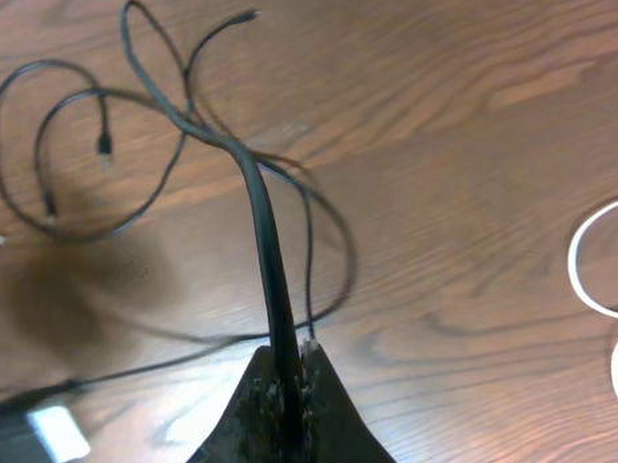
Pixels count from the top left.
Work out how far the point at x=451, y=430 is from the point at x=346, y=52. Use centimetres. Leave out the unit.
41
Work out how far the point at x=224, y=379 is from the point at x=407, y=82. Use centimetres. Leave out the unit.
37
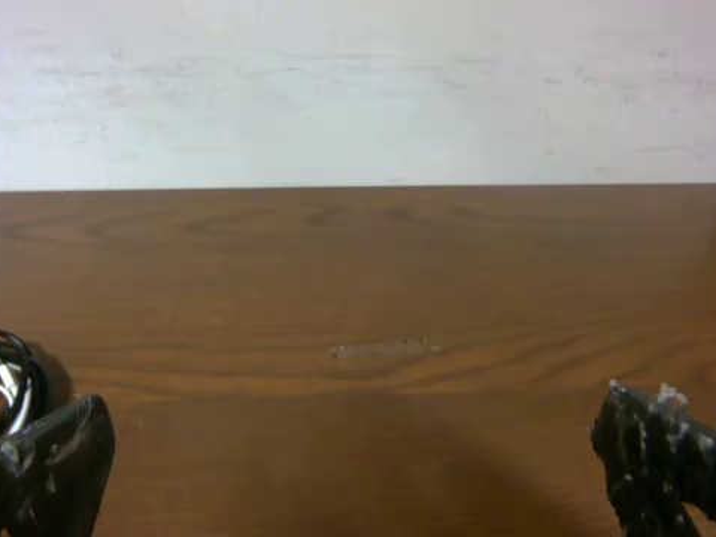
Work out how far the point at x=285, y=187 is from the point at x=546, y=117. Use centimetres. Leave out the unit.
33
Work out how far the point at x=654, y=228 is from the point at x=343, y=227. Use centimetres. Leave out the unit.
34
